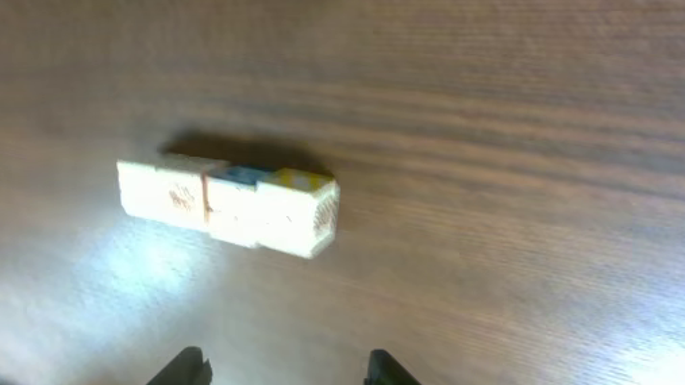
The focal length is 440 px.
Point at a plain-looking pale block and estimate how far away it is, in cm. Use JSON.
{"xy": [296, 195], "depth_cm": 20.1}
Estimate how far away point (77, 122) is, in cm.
30.3
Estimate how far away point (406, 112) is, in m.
0.197
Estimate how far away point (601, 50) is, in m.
0.158
